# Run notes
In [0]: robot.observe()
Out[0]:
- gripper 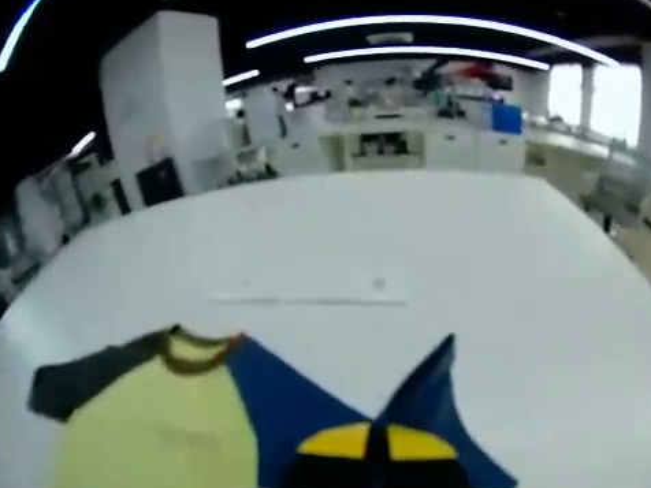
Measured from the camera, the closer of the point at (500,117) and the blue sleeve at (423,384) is the blue sleeve at (423,384).
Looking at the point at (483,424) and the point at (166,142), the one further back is the point at (166,142).
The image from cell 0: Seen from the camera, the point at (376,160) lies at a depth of 4.37 m.
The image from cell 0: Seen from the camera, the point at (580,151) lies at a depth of 1.62 m.
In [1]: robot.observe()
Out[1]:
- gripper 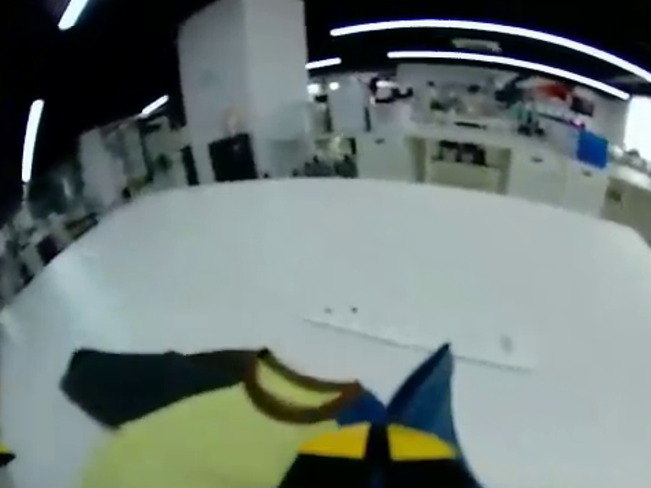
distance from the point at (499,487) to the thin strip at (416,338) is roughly 0.20 m
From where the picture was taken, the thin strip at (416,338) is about 0.31 m away.
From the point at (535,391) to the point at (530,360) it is 0.05 m.
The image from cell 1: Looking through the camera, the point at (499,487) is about 0.14 m away.
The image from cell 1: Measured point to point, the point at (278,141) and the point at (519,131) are 4.54 m apart.
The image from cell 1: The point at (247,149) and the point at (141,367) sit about 2.50 m from each other.
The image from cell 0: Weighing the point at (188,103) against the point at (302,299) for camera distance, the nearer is the point at (302,299).
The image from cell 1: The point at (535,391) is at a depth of 0.21 m.
